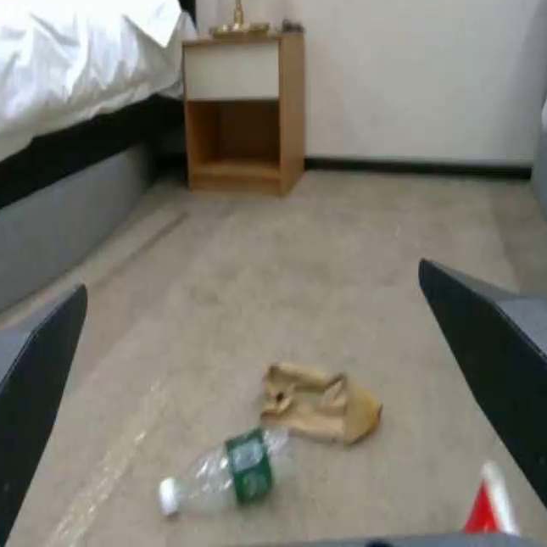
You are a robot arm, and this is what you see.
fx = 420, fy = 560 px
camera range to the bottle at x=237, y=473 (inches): 20.7
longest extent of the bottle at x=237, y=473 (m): 0.175
